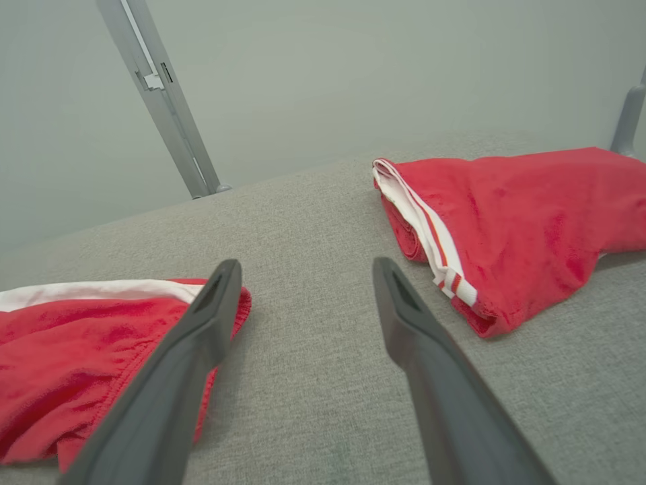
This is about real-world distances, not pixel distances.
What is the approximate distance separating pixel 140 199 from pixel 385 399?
68.0 centimetres

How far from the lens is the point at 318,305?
0.764 ft

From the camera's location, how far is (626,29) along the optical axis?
25.98 inches

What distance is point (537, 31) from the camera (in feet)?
2.08

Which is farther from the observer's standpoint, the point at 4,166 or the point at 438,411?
the point at 4,166

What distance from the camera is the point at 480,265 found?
21.2cm

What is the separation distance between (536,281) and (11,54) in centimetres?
77.6

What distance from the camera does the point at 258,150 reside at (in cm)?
67.5

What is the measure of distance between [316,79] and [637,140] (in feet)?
2.62

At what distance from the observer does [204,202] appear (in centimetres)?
40.2

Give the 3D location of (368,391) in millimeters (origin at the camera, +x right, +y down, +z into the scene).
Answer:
(25, 82, 184)

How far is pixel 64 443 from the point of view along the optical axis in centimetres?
16.8

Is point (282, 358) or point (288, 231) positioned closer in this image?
point (282, 358)

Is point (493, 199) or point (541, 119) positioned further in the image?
point (541, 119)

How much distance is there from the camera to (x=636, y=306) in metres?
0.20

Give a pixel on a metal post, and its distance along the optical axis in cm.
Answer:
(160,94), 57.4 cm

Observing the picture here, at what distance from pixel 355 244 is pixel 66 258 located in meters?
0.33

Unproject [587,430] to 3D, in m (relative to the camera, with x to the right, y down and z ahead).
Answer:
(0.123, 0.088, 0.157)

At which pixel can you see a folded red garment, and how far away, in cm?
(537,215), 24.0 cm
